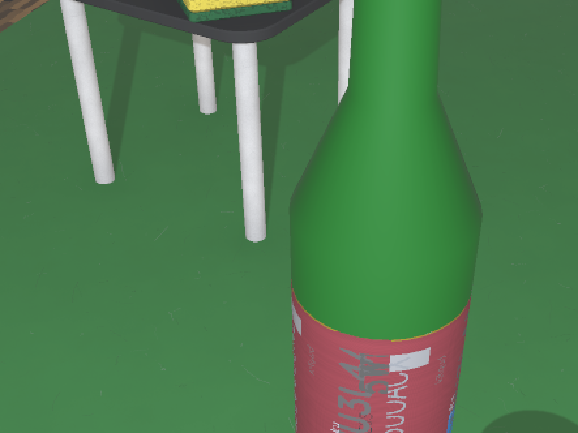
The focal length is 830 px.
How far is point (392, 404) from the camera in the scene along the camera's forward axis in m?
0.34

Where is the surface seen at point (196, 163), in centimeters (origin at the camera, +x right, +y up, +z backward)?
(-7.6, 4.4, -70.0)

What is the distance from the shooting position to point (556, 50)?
874 mm

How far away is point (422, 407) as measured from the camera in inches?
13.46

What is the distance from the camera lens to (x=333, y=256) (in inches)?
11.76

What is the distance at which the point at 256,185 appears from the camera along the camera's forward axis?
584 mm

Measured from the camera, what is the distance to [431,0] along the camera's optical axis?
26.2 cm

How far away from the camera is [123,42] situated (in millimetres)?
896

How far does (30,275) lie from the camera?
58.7 centimetres

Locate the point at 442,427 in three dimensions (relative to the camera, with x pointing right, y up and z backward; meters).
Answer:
(0.069, -0.094, -0.363)

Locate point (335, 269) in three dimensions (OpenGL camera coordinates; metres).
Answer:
(0.017, -0.019, -0.301)

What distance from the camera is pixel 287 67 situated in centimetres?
84.5
